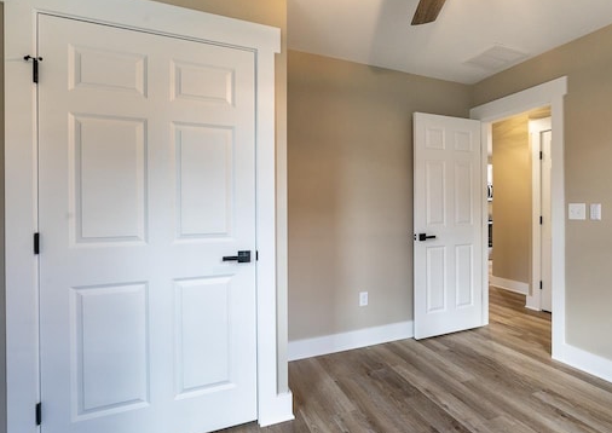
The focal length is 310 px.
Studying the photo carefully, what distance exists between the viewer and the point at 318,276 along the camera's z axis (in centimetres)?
261

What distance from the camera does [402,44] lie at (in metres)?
2.38

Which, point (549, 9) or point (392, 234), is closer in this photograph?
point (549, 9)

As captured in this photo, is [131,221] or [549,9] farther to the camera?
[549,9]

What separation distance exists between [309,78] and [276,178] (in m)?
1.21

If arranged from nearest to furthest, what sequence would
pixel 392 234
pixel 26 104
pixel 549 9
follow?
pixel 26 104, pixel 549 9, pixel 392 234

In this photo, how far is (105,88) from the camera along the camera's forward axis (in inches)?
60.2

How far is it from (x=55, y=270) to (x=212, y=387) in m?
0.95

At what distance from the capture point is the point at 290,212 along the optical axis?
2522 millimetres

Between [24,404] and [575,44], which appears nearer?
[24,404]

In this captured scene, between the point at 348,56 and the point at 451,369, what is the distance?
2658 millimetres

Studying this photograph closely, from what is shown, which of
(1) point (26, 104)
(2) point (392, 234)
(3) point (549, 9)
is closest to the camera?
(1) point (26, 104)

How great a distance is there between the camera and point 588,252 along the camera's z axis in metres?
2.16

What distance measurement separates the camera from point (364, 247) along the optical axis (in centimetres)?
275

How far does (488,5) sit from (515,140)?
2694 millimetres

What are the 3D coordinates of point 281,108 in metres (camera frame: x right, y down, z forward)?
(-0.14, -0.63, 1.80)

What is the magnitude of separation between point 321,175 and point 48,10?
181cm

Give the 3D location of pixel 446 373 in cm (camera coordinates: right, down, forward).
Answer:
(106, 116, 224)

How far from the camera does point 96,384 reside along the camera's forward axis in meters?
1.55

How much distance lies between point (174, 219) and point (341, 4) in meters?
1.66

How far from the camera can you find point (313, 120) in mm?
2565

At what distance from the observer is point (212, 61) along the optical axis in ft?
5.50

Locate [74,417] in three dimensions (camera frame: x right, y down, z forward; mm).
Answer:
(-1056, 924, 1527)
